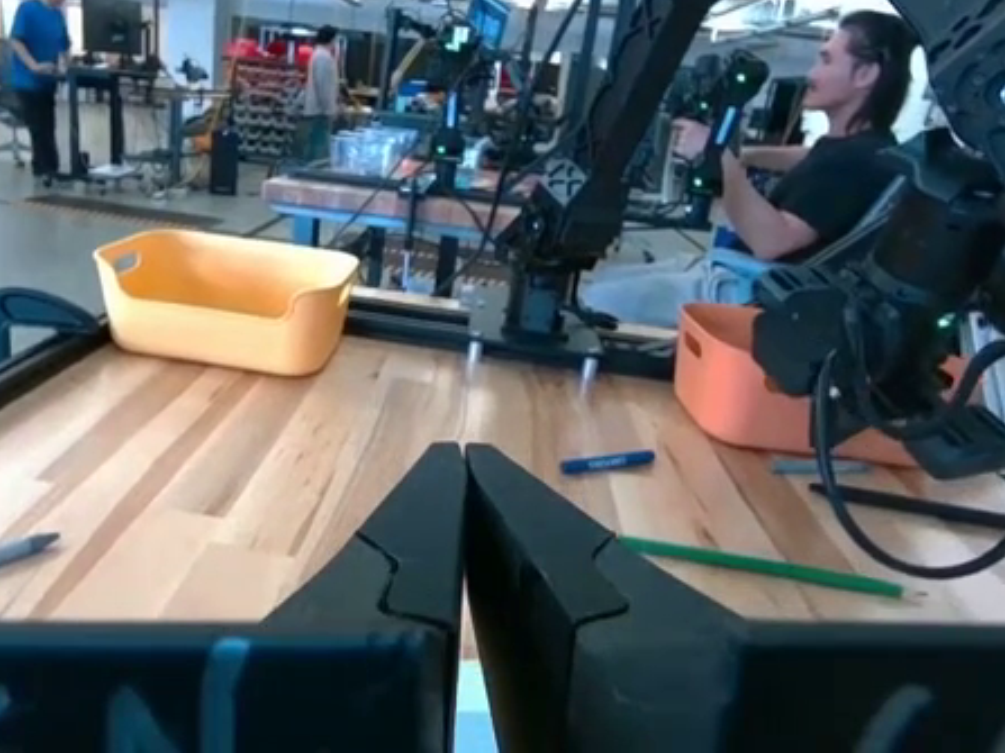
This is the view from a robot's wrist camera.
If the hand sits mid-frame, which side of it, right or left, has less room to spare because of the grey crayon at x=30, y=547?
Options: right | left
left

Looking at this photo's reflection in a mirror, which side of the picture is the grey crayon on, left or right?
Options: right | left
right

